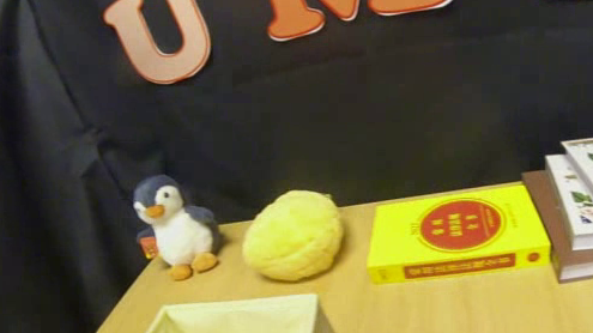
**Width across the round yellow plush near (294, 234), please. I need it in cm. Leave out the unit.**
14.3

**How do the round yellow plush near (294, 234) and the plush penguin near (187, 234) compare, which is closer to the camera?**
round yellow plush

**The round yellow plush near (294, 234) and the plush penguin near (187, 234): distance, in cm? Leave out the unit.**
26.0

